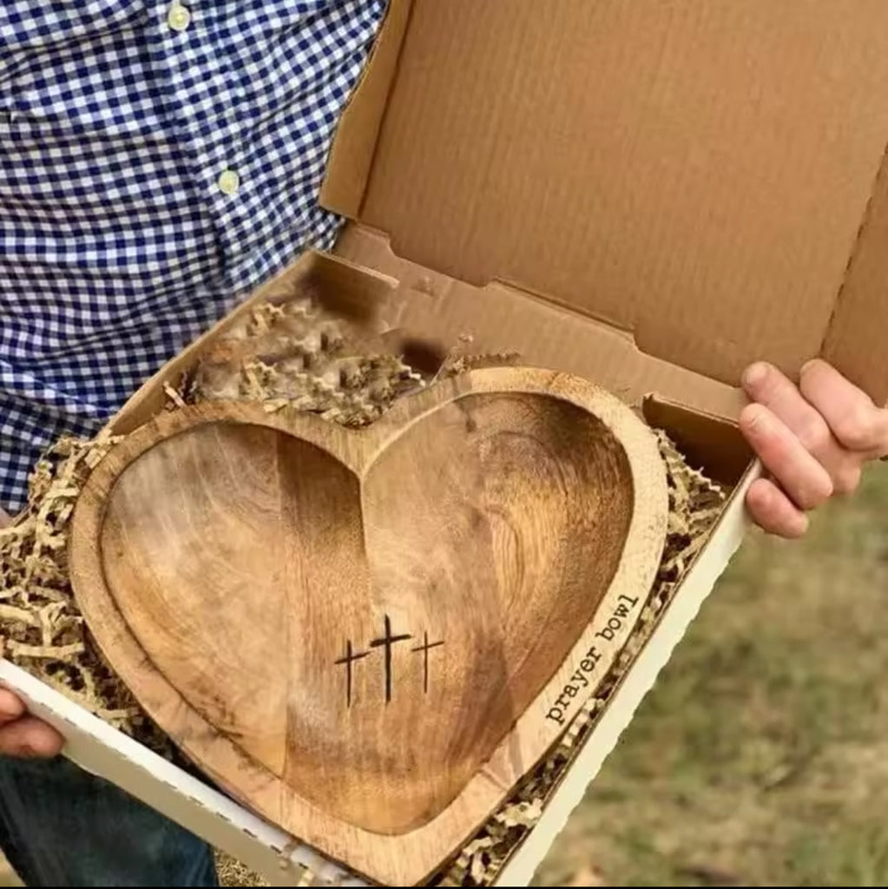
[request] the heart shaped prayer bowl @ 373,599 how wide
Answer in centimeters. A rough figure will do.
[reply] 24 cm
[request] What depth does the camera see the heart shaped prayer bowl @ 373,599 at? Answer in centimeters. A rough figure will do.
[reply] 97 cm
